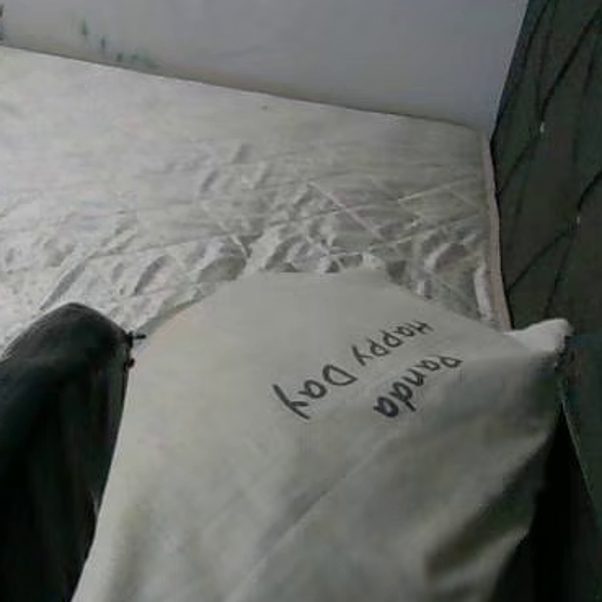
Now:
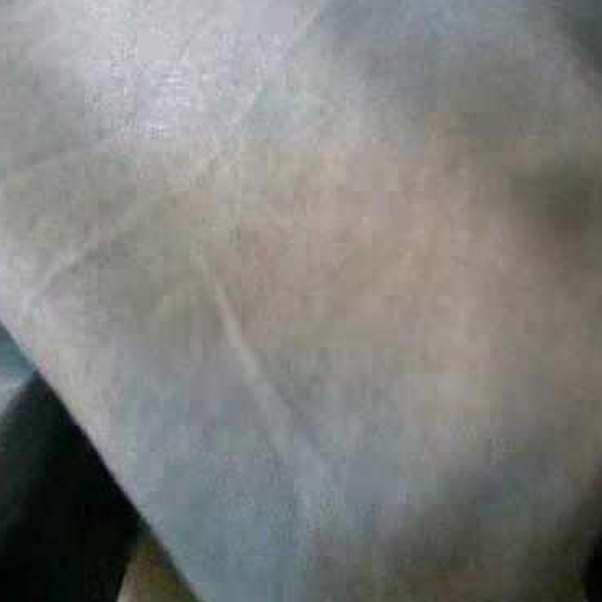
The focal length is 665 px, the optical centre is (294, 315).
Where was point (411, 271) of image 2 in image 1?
out of view
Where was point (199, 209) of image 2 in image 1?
out of view
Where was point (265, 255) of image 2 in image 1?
out of view
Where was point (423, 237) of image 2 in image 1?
out of view
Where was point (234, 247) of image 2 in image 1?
out of view
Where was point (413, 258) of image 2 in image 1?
out of view
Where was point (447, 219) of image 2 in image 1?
out of view
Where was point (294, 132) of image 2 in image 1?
out of view
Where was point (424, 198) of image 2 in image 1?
out of view
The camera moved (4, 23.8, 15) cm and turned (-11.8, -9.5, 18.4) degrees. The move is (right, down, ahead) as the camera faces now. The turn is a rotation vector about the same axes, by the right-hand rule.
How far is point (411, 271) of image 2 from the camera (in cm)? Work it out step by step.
In image 1: out of view, so can't triangulate
Estimated depth ≈ 6.3 cm
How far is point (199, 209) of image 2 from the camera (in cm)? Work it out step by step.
In image 1: out of view, so can't triangulate
Estimated depth ≈ 6.8 cm
